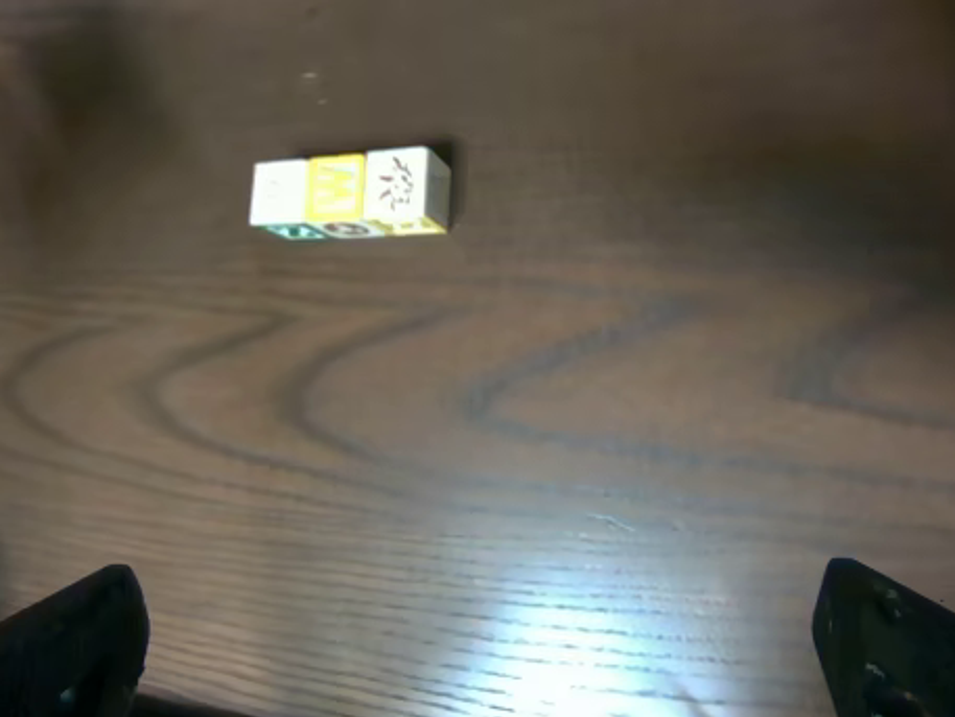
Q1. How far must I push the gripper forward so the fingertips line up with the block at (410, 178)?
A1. 22.5 cm

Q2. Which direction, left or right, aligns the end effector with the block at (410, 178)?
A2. left

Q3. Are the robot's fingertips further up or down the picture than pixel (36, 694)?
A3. up

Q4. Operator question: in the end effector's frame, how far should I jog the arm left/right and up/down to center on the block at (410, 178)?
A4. left 2.5 cm, up 2.7 cm

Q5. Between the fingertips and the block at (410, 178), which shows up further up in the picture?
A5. the block at (410, 178)

